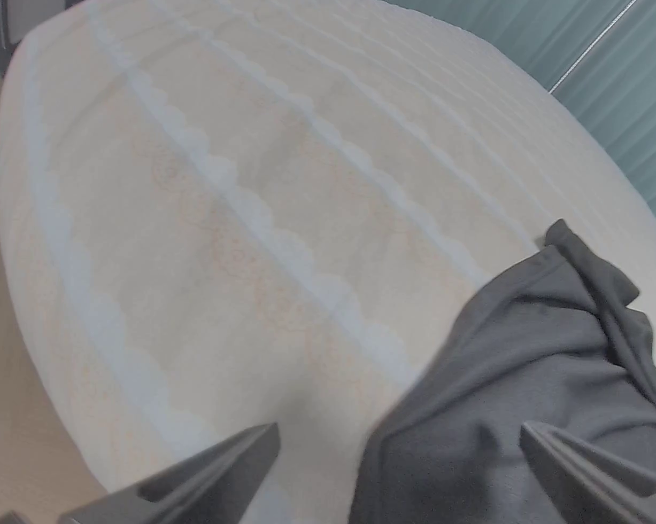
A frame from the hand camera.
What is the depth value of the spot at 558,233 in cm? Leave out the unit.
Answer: 16.5
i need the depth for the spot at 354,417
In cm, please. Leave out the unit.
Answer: 9.4
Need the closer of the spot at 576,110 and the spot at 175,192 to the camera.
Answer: spot at 175,192
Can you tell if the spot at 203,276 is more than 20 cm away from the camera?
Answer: No.
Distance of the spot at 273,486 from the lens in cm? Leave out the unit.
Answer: 7.7
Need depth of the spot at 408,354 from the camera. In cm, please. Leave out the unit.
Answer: 11.2
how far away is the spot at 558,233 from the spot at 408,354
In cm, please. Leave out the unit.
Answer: 16.3
